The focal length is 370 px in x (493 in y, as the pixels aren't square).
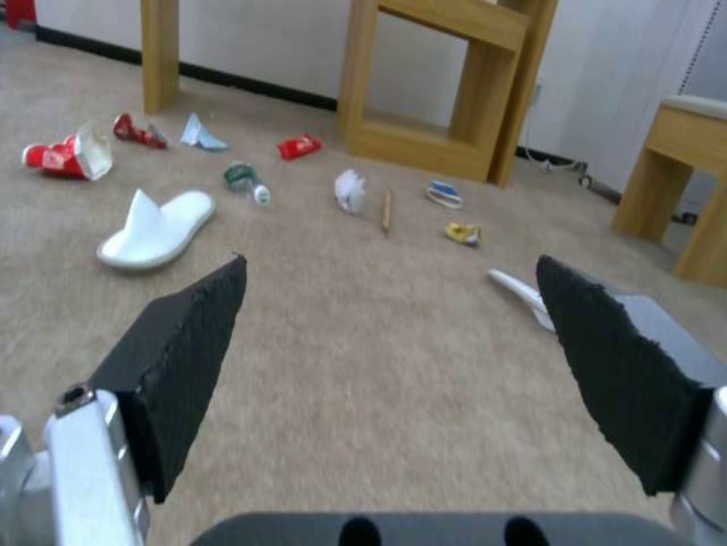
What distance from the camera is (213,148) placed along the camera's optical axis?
1041mm

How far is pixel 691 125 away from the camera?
1.20 m

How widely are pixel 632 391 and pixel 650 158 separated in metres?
1.67

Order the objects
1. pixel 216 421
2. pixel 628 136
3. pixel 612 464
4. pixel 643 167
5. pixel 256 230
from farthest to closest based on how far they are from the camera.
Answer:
pixel 628 136 → pixel 643 167 → pixel 256 230 → pixel 612 464 → pixel 216 421

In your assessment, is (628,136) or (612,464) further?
(628,136)

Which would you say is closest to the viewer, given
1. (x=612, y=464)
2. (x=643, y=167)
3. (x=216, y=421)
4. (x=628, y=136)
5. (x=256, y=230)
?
(x=216, y=421)

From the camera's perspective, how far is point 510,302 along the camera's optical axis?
0.78 meters

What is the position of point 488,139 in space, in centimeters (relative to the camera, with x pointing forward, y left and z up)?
(146.8, -51.3, 39.9)

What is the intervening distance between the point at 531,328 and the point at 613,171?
1.55 metres

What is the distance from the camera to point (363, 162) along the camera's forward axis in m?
1.31

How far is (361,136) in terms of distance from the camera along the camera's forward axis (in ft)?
4.33

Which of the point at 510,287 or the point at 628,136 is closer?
the point at 510,287

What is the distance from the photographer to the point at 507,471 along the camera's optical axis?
450 mm

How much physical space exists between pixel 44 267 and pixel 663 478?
2.281 ft

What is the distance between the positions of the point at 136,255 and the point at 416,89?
66.79 inches

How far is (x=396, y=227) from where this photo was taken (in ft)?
3.07

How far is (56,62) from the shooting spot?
4.371 ft

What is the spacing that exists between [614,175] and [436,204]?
1.29m

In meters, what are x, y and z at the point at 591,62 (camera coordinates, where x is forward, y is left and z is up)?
(2.128, -1.367, 0.929)

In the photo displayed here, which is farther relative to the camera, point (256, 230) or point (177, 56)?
point (177, 56)

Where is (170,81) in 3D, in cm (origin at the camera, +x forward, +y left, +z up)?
(133.7, 72.0, 52.7)

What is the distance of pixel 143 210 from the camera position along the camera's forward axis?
0.61 metres

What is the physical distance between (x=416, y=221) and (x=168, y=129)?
0.77 meters
